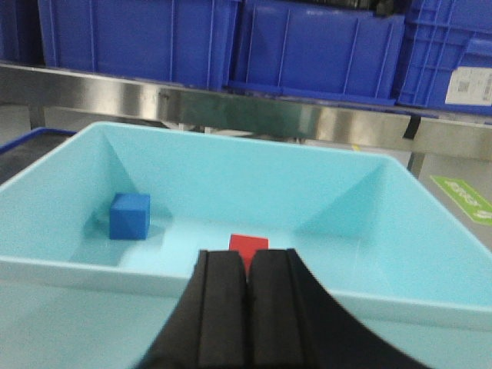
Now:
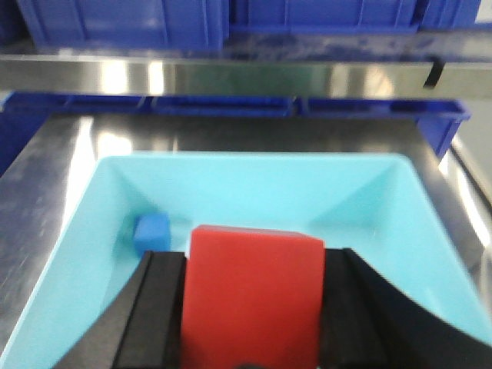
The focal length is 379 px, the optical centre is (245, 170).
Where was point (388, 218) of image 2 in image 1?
[377, 223]
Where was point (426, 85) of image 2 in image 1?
[405, 137]
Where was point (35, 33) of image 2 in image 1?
[47, 56]
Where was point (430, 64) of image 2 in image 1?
[408, 116]
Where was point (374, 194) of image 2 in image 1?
[363, 198]
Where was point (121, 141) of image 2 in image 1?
hidden
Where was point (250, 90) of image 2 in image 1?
[242, 124]
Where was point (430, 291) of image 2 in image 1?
[426, 270]
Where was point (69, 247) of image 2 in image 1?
[47, 180]
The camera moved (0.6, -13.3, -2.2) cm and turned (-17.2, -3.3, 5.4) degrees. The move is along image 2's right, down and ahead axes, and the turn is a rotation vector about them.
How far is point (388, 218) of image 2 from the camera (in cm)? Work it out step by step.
In image 1: (377, 223)
Lens distortion: small
Corrected for the turn = (377, 223) rotated by (17.2, 3.3, -5.4) degrees = (402, 94)
Shift in y = 94 - 218 = -124 px
Pixels from centre = 94 - 170 = -76 px
Depth = (focal length · move down - pixels from centre · move ahead) / shift = (379 · (-13.3) - (-76) · (-2.2)) / (-124) = (-5040.7 - 167.2) / (-124) = -5207.9 / (-124) = 42.0 cm
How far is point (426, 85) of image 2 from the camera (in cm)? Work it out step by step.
In image 1: (405, 137)
Lens distortion: small
Corrected for the turn = (405, 137) rotated by (17.2, 3.3, -5.4) degrees = (436, -6)
Shift in y = -6 - 85 = -91 px
Pixels from centre = -6 - 170 = -176 px
Depth = (focal length · move down - pixels from centre · move ahead) / shift = (379 · (-13.3) - (-176) · (-2.2)) / (-91) = (-5040.7 - 387.2) / (-91) = -5427.9 / (-91) = 59.6 cm
